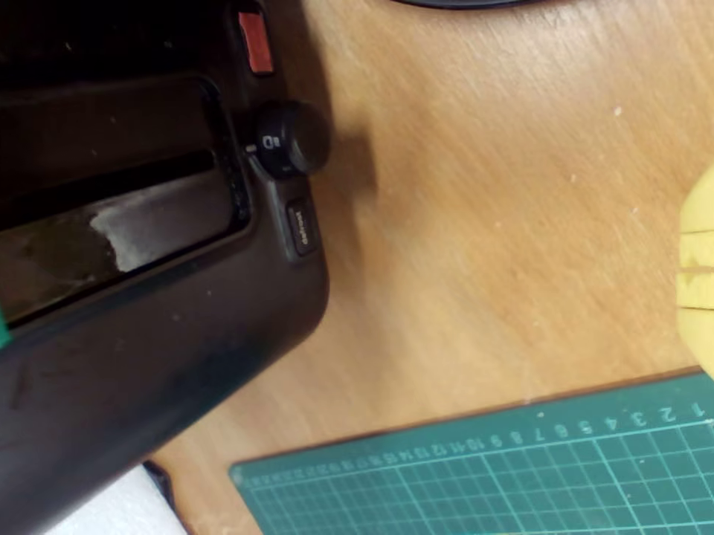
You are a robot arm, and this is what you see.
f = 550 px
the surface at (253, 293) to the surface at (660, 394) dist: 18.9 centimeters
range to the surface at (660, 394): 24.8 centimeters
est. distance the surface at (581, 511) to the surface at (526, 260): 14.5 centimeters
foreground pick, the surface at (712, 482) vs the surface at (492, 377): the surface at (712, 482)
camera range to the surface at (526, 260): 26.4 centimeters
